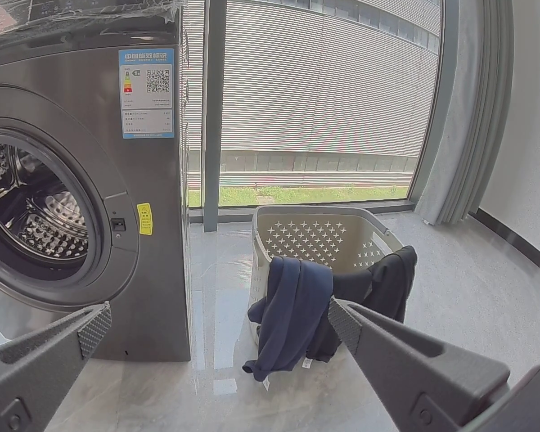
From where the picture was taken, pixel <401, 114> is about 133.2 centimeters away.
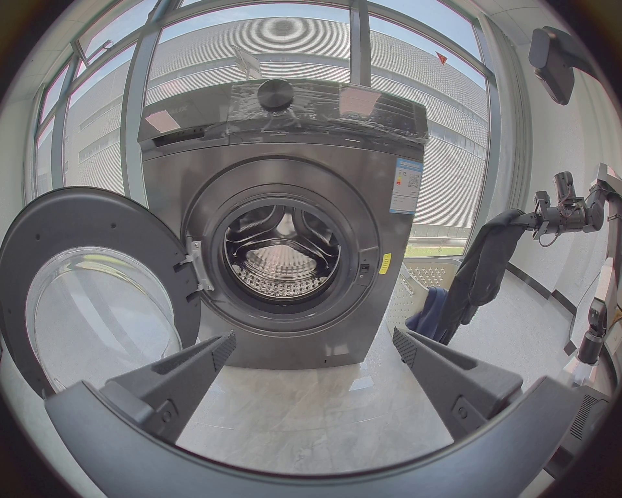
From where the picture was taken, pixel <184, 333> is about 29.8 centimeters away.
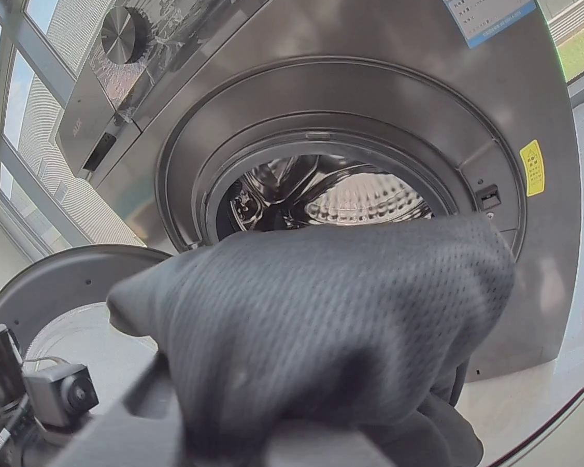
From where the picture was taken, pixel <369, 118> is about 22.1 centimeters away.
